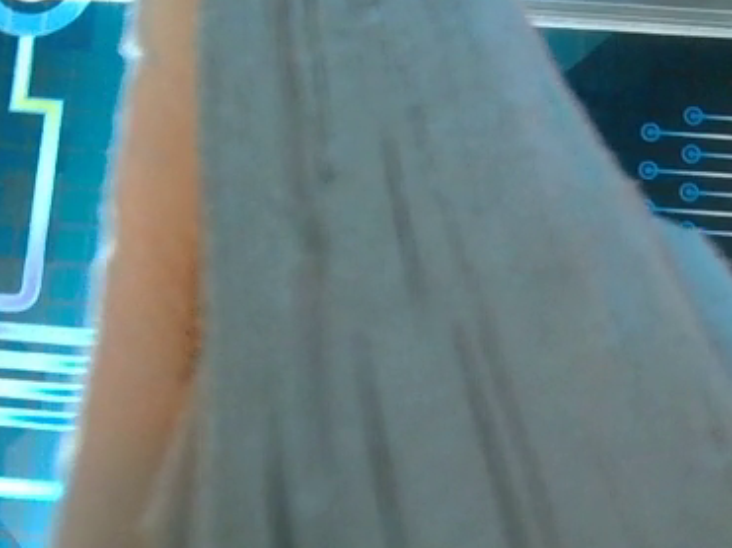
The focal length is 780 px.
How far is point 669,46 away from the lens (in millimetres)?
729

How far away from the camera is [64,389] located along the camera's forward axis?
2.455ft

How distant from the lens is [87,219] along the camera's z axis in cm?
77.3

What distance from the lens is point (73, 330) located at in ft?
2.482

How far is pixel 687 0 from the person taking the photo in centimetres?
70.8

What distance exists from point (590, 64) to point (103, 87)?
0.467 meters

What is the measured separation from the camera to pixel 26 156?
0.799 meters

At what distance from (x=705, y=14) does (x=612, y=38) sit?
0.085 meters

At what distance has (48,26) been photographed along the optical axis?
82.1 cm

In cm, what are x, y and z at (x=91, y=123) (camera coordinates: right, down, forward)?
(-25.9, -14.2, 79.1)

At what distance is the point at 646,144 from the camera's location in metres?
0.716

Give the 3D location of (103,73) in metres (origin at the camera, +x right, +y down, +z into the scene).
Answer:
(-0.249, -0.190, 0.799)

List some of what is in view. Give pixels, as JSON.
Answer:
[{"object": "orange book", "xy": [474, 434]}]
